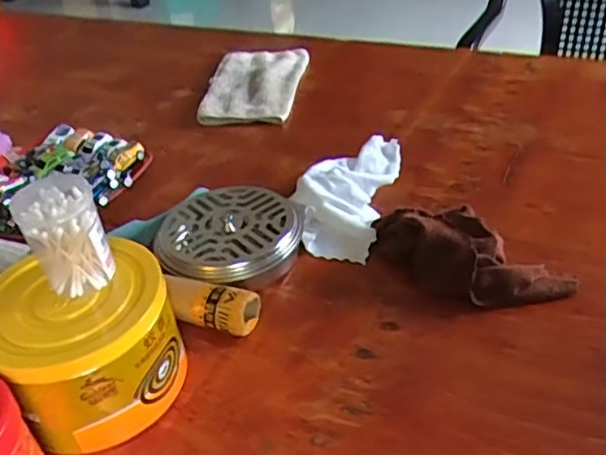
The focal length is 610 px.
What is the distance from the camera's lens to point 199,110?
89.2cm

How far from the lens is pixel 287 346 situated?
1.702 feet

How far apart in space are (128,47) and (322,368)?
946 mm

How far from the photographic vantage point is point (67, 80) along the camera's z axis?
113.9 centimetres

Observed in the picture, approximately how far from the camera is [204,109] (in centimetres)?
88.2

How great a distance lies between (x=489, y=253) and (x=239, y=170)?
35.0 centimetres

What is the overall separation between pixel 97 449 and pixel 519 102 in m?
0.658

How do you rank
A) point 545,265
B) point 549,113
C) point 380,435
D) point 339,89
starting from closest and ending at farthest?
point 380,435 < point 545,265 < point 549,113 < point 339,89

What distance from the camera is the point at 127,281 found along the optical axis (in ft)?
1.524

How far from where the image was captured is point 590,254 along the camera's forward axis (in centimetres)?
56.1

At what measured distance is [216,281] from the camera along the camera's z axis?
54.9 cm

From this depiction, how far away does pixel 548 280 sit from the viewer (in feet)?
1.732

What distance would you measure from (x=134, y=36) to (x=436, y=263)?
3.022 feet

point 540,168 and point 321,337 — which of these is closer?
point 321,337

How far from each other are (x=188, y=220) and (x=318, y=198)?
0.135 m

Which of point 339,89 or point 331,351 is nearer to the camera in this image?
point 331,351

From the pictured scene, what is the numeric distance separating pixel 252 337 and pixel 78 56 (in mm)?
1025

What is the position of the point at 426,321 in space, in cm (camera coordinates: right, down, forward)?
(10.5, 8.0, 51.7)

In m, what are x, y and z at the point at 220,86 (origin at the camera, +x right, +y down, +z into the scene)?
(-0.125, -0.213, 0.918)

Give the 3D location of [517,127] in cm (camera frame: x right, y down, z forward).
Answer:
(27.1, -12.5, 76.1)

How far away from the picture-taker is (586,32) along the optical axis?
1172 millimetres

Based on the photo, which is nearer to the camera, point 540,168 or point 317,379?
point 317,379

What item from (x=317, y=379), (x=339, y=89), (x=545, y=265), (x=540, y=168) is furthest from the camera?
(x=339, y=89)
